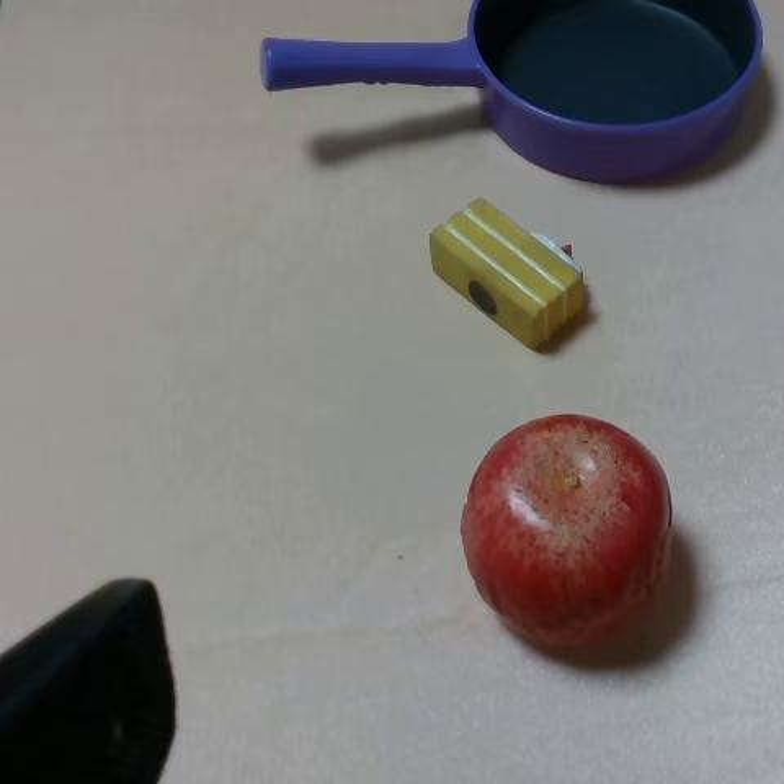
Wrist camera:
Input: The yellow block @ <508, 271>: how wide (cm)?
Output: roughly 3.9cm
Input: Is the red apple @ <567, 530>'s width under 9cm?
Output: Yes.
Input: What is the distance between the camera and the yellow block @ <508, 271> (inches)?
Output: It's 16.5in away.
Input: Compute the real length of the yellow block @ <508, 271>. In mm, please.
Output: Probably 70mm.
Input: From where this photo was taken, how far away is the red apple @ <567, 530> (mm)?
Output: Roughly 312mm.
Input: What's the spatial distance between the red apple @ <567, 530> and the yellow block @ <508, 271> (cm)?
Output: Straight line: 14.4cm.
